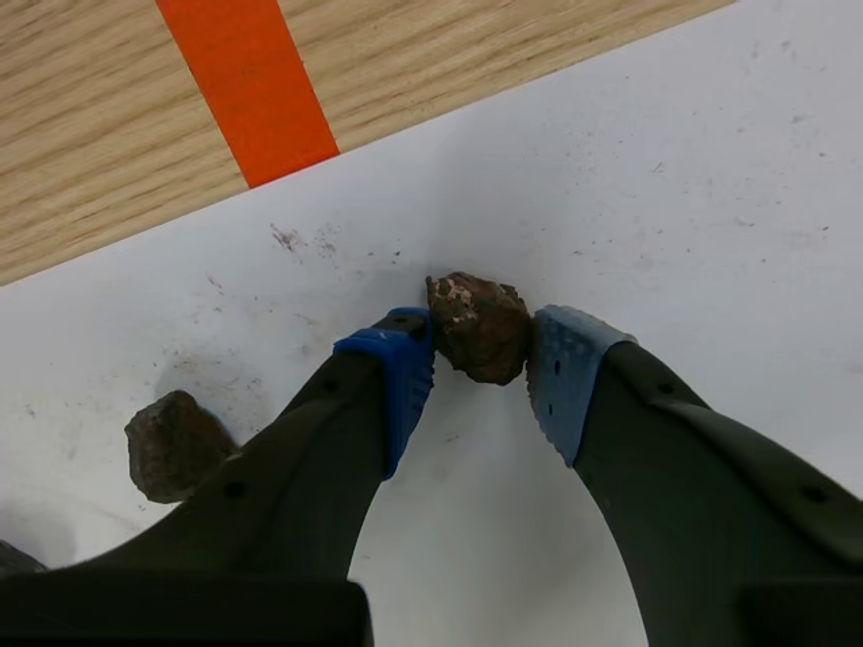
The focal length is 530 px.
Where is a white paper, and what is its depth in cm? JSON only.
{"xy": [701, 177], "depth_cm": 10.7}
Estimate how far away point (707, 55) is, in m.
0.097
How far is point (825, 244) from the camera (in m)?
0.114
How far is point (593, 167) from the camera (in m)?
0.106
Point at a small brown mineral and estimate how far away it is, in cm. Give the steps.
Location: (478, 326)
Opposite edges: (433, 328), (531, 328)
Size in the image = 531 - 433 = 98 px
Real size ~ 2.4 cm
Distance from the camera = focal length * real size / size in the image = 530 * 2.4 / 98 = 13.0 cm
